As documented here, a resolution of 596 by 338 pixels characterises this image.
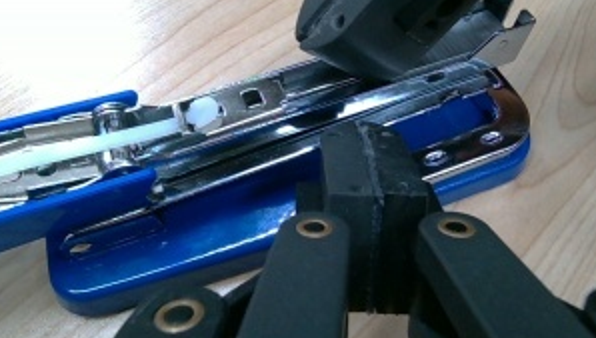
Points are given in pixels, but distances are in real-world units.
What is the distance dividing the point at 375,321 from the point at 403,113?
0.173 feet

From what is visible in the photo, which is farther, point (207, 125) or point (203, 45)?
point (203, 45)

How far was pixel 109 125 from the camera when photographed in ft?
0.318

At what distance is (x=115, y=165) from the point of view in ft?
0.300

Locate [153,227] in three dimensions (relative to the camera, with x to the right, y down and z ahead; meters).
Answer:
(-0.034, 0.013, 0.103)

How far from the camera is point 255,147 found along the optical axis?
4.09 inches

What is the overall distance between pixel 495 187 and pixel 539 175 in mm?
16

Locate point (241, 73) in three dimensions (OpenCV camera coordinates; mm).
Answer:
(-19, -33, 149)

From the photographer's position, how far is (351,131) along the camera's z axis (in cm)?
8.5

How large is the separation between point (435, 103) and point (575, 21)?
0.098 m

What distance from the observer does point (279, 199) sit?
0.110 metres

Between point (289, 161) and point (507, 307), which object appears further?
point (289, 161)

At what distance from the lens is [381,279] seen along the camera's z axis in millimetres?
66

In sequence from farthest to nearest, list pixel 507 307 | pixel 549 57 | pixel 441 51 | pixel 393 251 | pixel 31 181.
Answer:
pixel 549 57
pixel 441 51
pixel 31 181
pixel 393 251
pixel 507 307

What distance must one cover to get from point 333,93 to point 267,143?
20 millimetres

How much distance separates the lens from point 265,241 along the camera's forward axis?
0.349ft

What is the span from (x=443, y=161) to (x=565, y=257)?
4.3cm

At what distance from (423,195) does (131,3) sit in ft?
0.500

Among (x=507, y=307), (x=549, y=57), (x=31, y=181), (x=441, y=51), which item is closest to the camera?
(x=507, y=307)

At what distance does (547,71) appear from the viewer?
0.151 m

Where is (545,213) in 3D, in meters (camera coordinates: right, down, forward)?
(0.070, 0.013, 0.121)

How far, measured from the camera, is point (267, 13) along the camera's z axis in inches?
6.54
